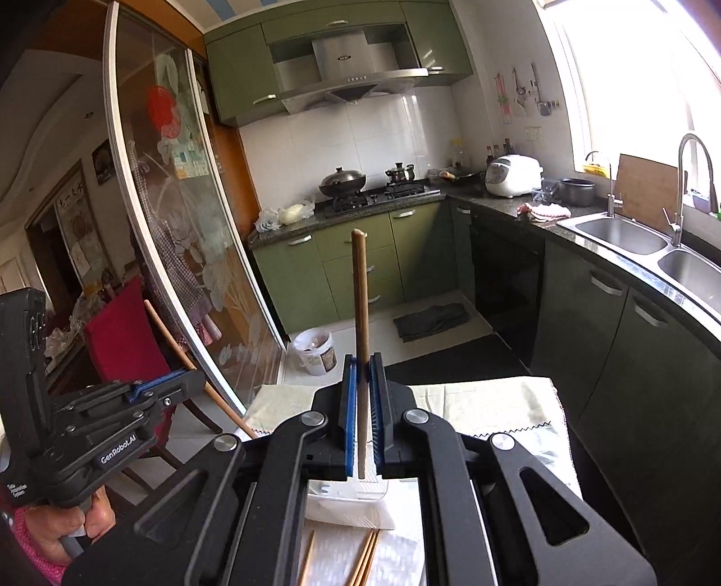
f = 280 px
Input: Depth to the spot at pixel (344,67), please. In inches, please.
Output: Around 53.1 in.
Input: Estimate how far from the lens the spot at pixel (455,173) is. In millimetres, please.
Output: Around 1646 mm.
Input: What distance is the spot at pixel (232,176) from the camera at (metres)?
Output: Around 1.587 m.
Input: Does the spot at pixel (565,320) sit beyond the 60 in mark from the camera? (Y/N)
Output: N.
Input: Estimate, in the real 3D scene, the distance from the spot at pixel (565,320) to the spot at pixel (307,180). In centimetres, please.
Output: Around 190.8 cm.
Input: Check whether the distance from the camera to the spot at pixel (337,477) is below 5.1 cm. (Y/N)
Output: N.
